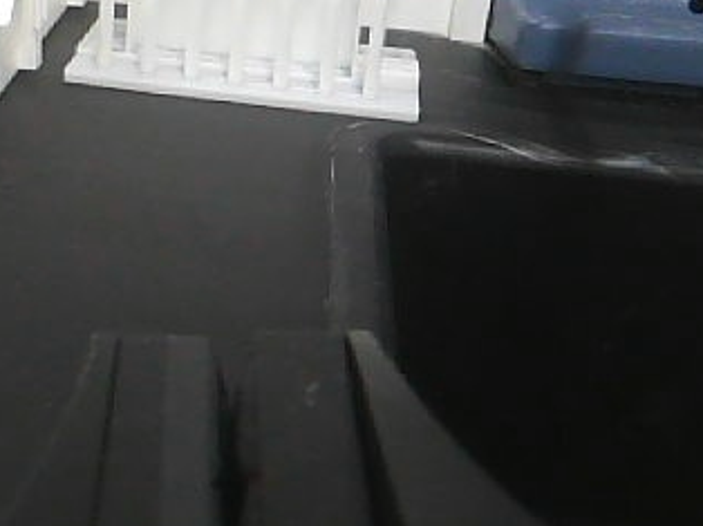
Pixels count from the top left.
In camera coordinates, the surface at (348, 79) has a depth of 69.3 centimeters.
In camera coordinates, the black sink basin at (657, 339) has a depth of 70.0 centimeters.
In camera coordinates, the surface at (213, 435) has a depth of 9.9 centimeters.
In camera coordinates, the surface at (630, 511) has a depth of 76.0 centimeters.
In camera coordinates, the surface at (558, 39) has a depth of 72.5 centimeters.
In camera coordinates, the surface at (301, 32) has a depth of 68.3 centimeters.
